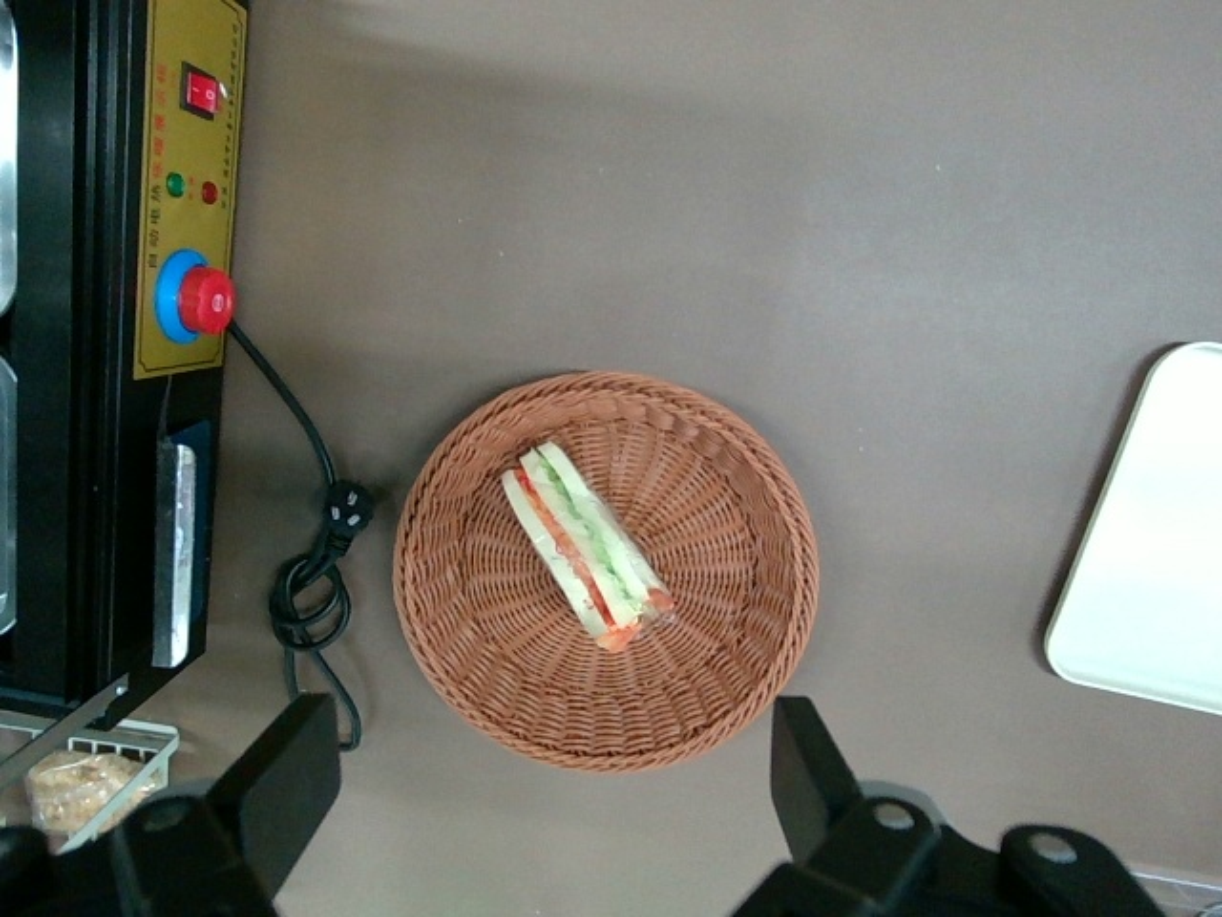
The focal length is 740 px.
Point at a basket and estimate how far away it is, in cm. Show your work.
Location: (726, 652)
Edges: (393, 556), (818, 586)
Size in the image = √((818 − 393)² + (586 − 556)²) = 426 px
Real size ≈ 29.5 cm
Distance from the camera = focal length × real size ÷ size in the image = 740 × 29.5 ÷ 426 = 51.2 cm
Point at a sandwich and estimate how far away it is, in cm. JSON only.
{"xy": [583, 545], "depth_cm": 46.7}
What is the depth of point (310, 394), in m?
0.547
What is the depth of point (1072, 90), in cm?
48.9
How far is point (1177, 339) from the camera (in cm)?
52.1
